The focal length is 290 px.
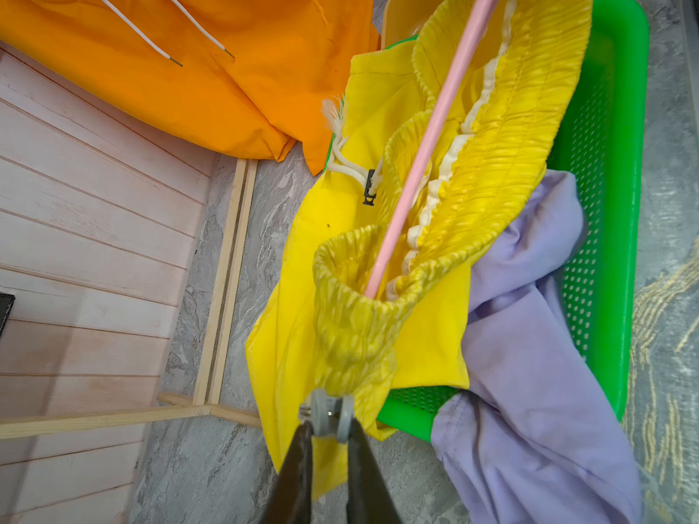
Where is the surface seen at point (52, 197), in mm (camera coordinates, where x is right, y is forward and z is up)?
(-453, 416, 92)

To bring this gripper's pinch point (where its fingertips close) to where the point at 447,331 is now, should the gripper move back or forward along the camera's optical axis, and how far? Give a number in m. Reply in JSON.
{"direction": "forward", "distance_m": 0.125}

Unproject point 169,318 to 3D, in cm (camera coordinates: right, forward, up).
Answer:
(-36.0, 56.0, -10.7)

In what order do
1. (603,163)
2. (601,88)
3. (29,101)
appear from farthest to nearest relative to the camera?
(29,101)
(601,88)
(603,163)

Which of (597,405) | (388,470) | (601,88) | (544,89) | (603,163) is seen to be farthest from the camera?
(388,470)

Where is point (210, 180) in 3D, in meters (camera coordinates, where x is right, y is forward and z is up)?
(-0.321, 0.655, 0.173)

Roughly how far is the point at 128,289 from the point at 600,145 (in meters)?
0.656

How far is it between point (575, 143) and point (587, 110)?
0.98 inches

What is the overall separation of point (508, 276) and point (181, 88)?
51.4 centimetres

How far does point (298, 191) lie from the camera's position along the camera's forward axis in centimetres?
48.6

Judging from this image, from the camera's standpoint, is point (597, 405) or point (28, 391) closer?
point (597, 405)

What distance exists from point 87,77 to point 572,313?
621mm

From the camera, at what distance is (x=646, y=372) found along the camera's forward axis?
0.254m

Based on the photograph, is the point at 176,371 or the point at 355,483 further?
the point at 176,371

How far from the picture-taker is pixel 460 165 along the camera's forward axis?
0.147 meters

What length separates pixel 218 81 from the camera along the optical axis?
46.9 centimetres

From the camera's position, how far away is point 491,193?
137mm

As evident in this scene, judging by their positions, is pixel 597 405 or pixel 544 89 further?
pixel 597 405

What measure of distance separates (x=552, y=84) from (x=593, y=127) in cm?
15.6

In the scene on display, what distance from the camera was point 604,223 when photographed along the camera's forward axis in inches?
8.65

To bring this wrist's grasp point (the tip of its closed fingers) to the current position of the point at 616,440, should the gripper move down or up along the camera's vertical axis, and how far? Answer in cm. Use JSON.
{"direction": "down", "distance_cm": 4.0}

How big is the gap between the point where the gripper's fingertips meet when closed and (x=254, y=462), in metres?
0.378

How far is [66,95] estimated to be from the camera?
44.1cm

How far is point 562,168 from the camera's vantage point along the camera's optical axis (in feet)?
0.960

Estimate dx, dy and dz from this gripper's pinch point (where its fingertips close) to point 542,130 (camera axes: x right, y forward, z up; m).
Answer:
(0.094, 0.048, 0.108)

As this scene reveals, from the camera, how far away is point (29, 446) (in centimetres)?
37.8

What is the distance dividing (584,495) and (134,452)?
0.643m
